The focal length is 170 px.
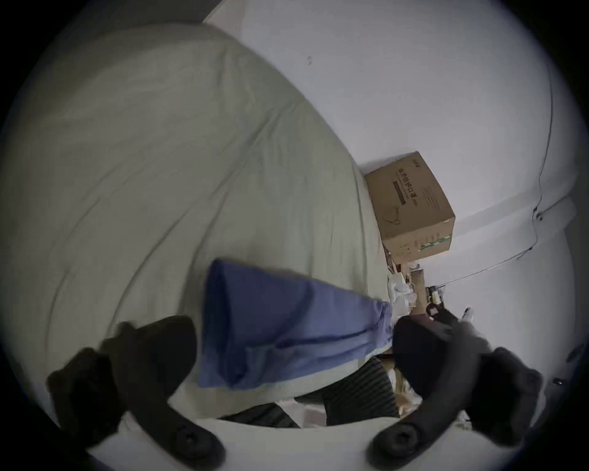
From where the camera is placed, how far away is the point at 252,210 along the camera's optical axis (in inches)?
8.55

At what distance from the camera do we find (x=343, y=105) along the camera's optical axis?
2.647ft

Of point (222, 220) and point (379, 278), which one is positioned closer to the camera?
point (222, 220)

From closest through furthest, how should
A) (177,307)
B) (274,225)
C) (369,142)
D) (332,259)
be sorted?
(177,307) → (274,225) → (332,259) → (369,142)

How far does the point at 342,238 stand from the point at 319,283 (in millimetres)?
185

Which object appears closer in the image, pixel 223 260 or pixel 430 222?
pixel 223 260

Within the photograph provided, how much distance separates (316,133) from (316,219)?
15.72 inches

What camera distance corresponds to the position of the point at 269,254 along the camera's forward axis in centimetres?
21.8

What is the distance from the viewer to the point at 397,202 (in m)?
1.001

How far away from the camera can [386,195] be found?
1077 mm

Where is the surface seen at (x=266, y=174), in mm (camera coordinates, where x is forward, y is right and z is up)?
(258, -45, 95)

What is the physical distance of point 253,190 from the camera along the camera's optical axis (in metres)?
0.227

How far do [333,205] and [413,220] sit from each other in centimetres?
75.3

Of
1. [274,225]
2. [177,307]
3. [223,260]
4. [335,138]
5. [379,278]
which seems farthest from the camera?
[335,138]

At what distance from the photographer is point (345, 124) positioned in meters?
0.921

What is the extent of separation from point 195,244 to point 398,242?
1124mm

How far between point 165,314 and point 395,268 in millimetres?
1437

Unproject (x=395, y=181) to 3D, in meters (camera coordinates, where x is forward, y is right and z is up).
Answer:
(1.066, 0.712, 0.385)

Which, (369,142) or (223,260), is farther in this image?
(369,142)

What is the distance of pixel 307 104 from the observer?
635 millimetres

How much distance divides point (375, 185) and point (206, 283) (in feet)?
4.259

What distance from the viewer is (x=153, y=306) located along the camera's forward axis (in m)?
0.100

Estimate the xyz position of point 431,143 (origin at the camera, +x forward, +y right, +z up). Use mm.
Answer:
(897, 997, 683)
